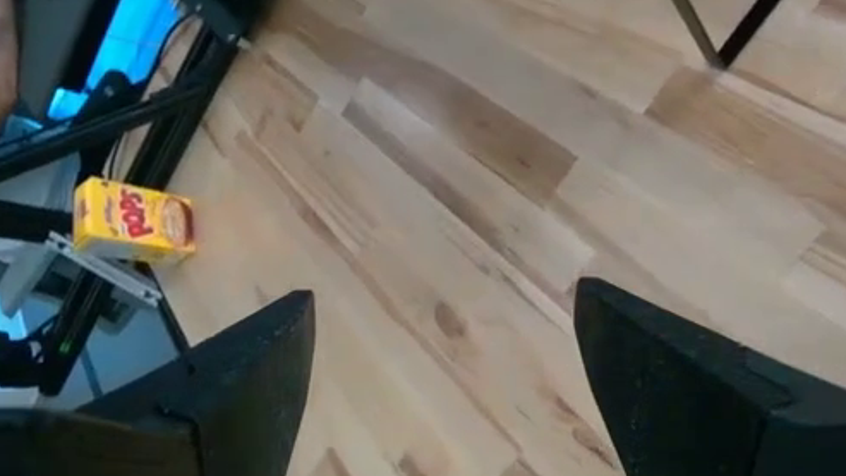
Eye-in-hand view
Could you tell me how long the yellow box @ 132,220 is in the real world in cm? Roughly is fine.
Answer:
The longest measurement of the yellow box @ 132,220 is around 13 centimeters.
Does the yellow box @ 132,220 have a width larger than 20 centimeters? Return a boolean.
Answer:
False
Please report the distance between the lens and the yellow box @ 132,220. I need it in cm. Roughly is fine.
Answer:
The yellow box @ 132,220 is at a depth of 61 centimeters.
